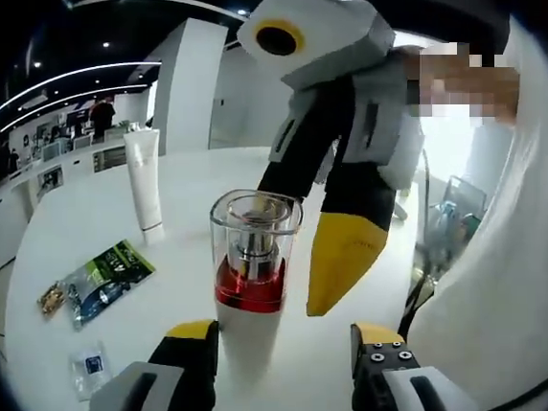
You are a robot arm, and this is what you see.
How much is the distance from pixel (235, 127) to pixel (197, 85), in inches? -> About 41.1 inches apart.
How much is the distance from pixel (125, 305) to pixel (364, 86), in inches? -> About 12.3 inches apart.
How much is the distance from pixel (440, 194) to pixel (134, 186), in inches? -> About 88.7 inches apart.
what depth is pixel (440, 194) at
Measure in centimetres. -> 152.4 centimetres, roughly.
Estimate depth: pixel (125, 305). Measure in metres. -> 0.180 metres from the camera.
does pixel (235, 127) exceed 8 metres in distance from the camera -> No
